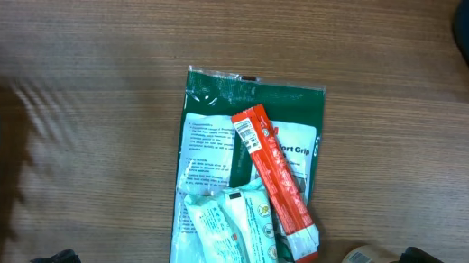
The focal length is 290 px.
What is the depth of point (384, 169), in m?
0.309
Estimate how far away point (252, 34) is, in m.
0.304
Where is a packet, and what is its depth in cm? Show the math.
Pixel: (229, 214)
Edge pixels: (205, 257), (274, 242)
Size in pixels = sqrt((274 - 205)^2 + (257 - 242)^2) = 71 px
Physical size ≈ 6.1 cm
Depth = focal length * physical size / size in pixels = 290 * 6.1 / 71 = 24.9 cm
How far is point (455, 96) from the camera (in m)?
0.318
